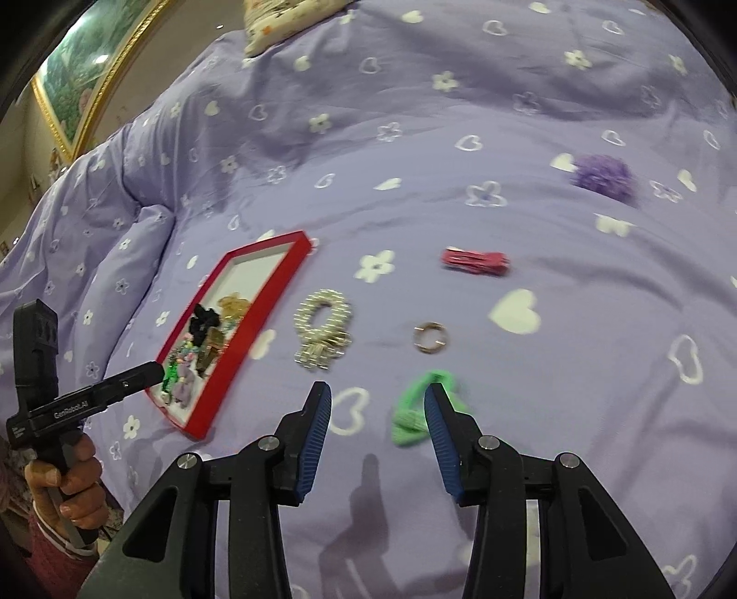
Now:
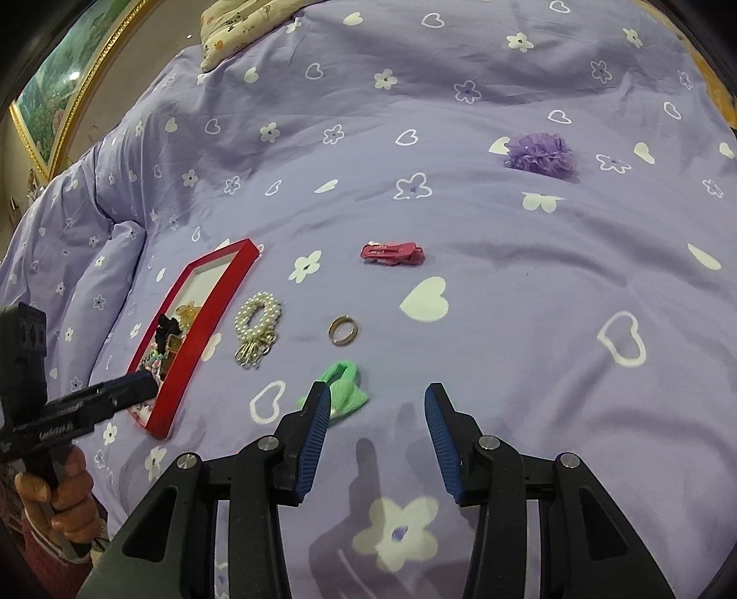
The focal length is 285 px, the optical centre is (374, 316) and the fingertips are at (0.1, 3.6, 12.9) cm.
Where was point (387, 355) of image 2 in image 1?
[481, 366]
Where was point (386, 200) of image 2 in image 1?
[458, 205]
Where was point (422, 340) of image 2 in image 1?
[514, 353]
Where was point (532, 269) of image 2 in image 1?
[611, 289]
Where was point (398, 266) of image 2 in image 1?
[482, 275]
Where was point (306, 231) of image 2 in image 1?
[370, 229]
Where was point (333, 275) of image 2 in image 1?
[409, 278]
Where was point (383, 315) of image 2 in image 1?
[473, 324]
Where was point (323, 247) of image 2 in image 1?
[393, 248]
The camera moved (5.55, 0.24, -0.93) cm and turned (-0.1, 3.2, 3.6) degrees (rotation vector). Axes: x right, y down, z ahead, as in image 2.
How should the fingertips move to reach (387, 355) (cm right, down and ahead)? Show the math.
Same point in image 1: (481, 366)
Lens distortion: too large to triangulate
Depth ≈ 19.0 cm
Right of the camera = (x − centre x) × depth / focal length = (387 − 374) × 19.0 / 285 = 0.9 cm
Down from the camera = (y − centre y) × depth / focal length = (355 − 316) × 19.0 / 285 = 2.6 cm
Offset = (right, down, depth) − fingertips = (0.9, 2.6, 19.0) − (0.1, 3.6, 12.9) = (0.8, -1.0, 6.1) cm
Between the fingers? no
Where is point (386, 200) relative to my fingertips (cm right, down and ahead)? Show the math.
Same point in image 1: (458, 205)
Lens distortion: too large to triangulate
Depth ≈ 29.9 cm
Right of the camera ≈ 1.3 cm
Down from the camera ≈ -13.0 cm
Offset = (right, down, depth) − fingertips = (1.3, -13.0, 29.9) − (0.1, 3.6, 12.9) = (1.2, -16.6, 17.0) cm
Between the fingers? no
